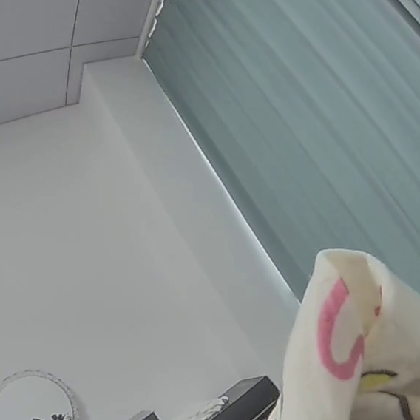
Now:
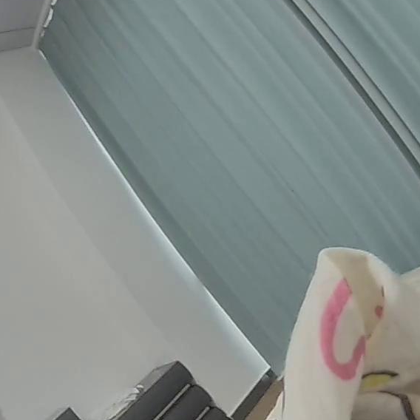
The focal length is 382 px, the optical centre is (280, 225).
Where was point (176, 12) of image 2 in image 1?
[283, 22]
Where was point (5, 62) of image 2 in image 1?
[110, 69]
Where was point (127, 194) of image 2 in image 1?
[227, 203]
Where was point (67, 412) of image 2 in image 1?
[151, 417]
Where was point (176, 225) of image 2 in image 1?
[275, 238]
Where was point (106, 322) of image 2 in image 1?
[197, 329]
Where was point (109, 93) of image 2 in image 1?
[213, 103]
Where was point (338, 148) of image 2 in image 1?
out of view
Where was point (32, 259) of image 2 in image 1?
[129, 262]
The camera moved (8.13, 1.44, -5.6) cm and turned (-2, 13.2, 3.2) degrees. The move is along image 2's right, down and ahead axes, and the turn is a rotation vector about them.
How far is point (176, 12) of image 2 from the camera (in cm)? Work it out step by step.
Same point in image 1: (283, 22)
Lens distortion: too large to triangulate
Depth by eye: about 167.1 cm
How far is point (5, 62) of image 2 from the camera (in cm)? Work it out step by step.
Same point in image 1: (110, 69)
Lens distortion: too large to triangulate
Depth by eye: about 215.9 cm
